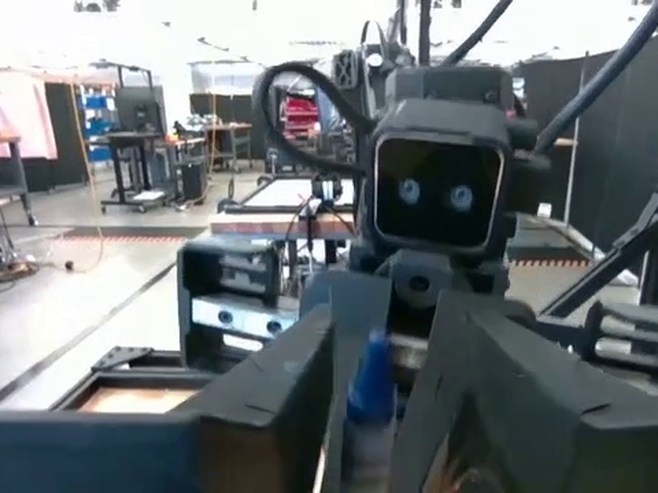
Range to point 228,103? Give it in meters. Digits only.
5.552
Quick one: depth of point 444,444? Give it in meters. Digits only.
0.101
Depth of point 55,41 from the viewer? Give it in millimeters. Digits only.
5079
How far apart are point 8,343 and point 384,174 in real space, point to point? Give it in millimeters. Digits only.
3175
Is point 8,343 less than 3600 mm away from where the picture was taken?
yes
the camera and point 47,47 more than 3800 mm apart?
yes
